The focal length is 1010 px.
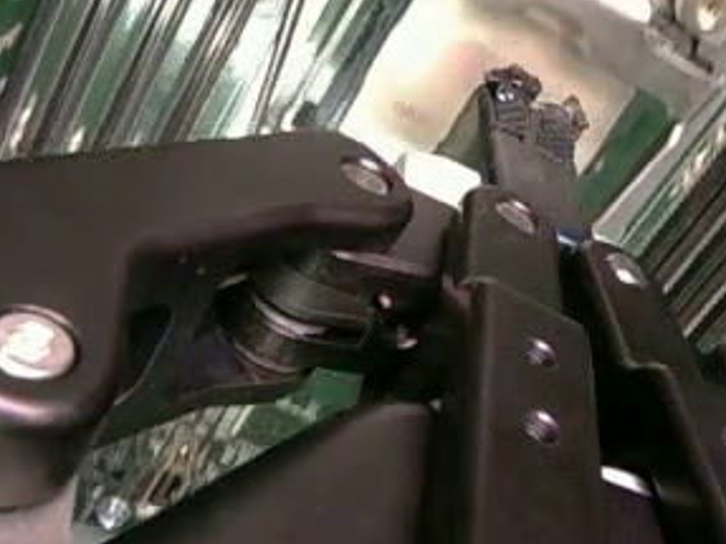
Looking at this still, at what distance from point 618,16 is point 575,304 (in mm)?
60

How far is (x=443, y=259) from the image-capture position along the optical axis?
0.122m

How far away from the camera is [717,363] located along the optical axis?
0.401 ft

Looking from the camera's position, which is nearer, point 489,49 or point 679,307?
point 489,49

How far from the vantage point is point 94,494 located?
9.46 inches

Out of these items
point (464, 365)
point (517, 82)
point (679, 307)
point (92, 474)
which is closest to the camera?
point (464, 365)

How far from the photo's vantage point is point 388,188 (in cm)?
12.0

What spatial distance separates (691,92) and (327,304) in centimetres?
8.3

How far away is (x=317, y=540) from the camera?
74 millimetres

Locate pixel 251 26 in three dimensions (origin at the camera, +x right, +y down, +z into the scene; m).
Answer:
(-0.019, -0.043, 0.176)

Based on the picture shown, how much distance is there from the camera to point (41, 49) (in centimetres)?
17.9

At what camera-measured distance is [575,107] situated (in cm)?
16.3

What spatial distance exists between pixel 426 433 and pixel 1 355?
3.6cm

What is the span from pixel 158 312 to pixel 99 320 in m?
0.022

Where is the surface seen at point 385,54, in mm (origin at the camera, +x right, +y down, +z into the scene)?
(4, -37, 170)

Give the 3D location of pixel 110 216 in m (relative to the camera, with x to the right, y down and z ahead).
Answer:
(-0.022, -0.005, 0.089)

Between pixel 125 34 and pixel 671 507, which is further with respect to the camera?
pixel 125 34

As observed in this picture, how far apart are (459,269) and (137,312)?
0.035 m

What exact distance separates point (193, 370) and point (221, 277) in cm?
1.2

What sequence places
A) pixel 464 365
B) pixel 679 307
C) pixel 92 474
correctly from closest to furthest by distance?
pixel 464 365 → pixel 679 307 → pixel 92 474

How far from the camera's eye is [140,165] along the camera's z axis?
3.87 inches

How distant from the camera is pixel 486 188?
0.429ft
